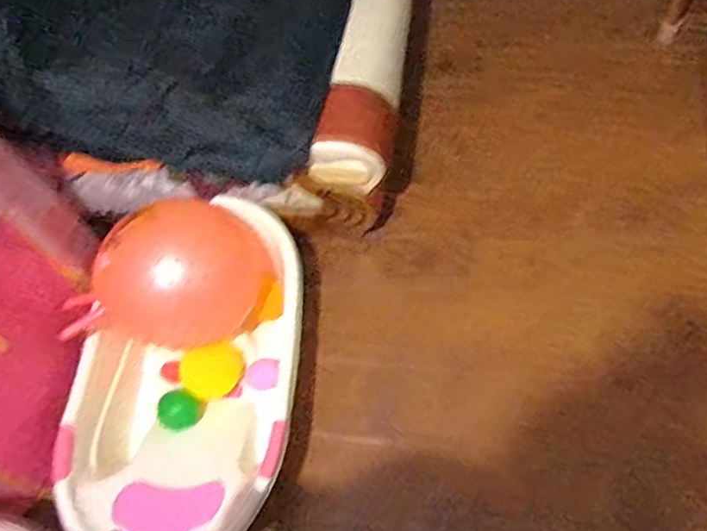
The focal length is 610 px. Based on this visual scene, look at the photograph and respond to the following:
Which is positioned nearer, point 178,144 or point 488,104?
point 178,144

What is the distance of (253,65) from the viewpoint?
5.211 feet

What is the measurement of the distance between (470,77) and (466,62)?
2.15 inches

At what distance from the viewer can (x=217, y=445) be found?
153.1 cm

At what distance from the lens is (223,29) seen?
1.529 meters

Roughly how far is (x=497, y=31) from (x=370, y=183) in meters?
1.004

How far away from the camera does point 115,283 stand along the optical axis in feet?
4.748

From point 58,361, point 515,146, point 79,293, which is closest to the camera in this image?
point 58,361

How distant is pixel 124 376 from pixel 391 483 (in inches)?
28.46

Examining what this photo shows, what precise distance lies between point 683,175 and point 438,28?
0.972 meters

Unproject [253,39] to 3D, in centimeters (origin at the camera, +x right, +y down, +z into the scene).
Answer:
(-25.3, -57.9, 155.8)

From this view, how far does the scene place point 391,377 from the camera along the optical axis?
1.713 m

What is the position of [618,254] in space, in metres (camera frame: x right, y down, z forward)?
(0.781, -0.032, 1.746)

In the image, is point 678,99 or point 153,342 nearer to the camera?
point 153,342

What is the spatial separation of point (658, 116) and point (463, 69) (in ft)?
2.343

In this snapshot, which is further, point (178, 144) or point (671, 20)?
point (671, 20)

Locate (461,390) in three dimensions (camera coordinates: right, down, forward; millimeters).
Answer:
(293, 336, 1633)

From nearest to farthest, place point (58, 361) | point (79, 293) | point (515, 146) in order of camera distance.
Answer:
1. point (58, 361)
2. point (79, 293)
3. point (515, 146)

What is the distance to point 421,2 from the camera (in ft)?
7.305

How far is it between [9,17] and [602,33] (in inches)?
73.87

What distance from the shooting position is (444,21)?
2099mm

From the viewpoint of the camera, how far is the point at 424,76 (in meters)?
2.079

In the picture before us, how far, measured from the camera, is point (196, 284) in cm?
146.3
